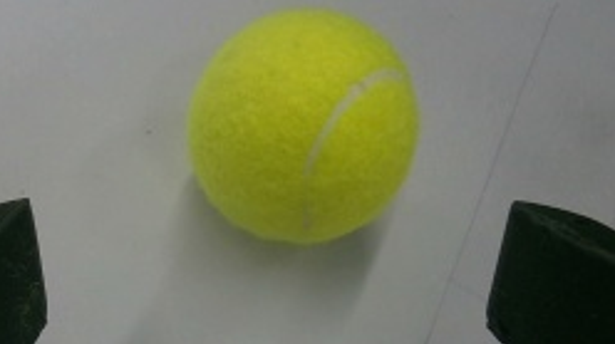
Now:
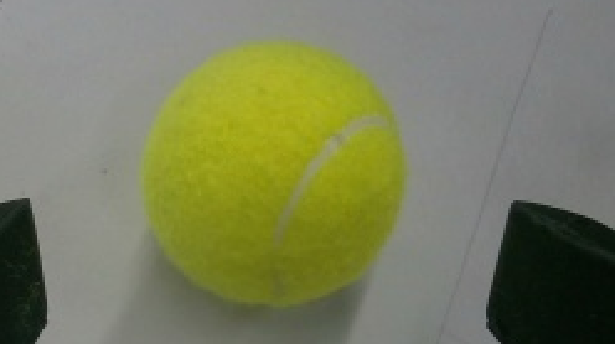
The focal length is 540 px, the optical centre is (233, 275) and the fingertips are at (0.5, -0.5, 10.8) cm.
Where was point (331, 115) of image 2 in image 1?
[354, 65]
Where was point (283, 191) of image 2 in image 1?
[314, 129]
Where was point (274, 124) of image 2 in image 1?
[306, 72]
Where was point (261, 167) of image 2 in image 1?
[295, 107]
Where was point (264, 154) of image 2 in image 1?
[297, 97]
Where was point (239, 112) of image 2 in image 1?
[276, 62]
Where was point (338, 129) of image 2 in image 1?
[361, 78]
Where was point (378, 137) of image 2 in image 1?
[395, 87]
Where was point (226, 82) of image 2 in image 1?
[266, 39]
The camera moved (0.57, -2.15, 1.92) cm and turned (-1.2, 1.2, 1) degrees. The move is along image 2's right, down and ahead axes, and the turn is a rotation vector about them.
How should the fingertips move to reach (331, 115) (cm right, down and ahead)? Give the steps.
Match in image 1: (354, 65)
Lens distortion: small
Corrected for the turn = (354, 65) rotated by (1.2, -1.2, -1) degrees = (339, 51)
Parallax in y = 51 - 115 = -64 px
Pixels from centre = 51 - 275 = -224 px
Depth = (focal length * move down - pixels from centre * move ahead) / parallax = (540 * (-2.15) - (-224) * 1.92) / (-64) = (-1161 - (-430.08)) / (-64) = -730.92 / (-64) = 11.4 cm
Right of the camera = (x - centre x) * depth / focal length = (331 - 233) * 11.4 / 540 = 2.1 cm
Down from the camera = (y - centre y) * depth / focal length = (115 - 275) * 11.4 / 540 = -3.4 cm
From the fingertips = (right, down, depth) - fingertips = (2.1, -3.4, 11.4) - (0.5, -0.5, 10.8) = (1.6, -2.9, 0.6) cm
Between the fingers? no
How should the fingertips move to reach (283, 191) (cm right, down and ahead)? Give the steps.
Match in image 1: (314, 129)
Lens distortion: small
Corrected for the turn = (314, 129) rotated by (1.2, -1.2, -1) degrees = (300, 116)
Parallax in y = 116 - 191 = -75 px
Pixels from centre = 116 - 275 = -159 px
Depth = (focal length * move down - pixels from centre * move ahead) / parallax = (540 * (-2.15) - (-159) * 1.92) / (-75) = (-1161 - (-305.28)) / (-75) = -855.72 / (-75) = 11.4 cm
Right of the camera = (x - centre x) * depth / focal length = (283 - 233) * 11.4 / 540 = 1.1 cm
Down from the camera = (y - centre y) * depth / focal length = (191 - 275) * 11.4 / 540 = -1.8 cm
From the fingertips = (right, down, depth) - fingertips = (1.1, -1.8, 11.4) - (0.5, -0.5, 10.8) = (0.6, -1.3, 0.6) cm
Between the fingers? maybe
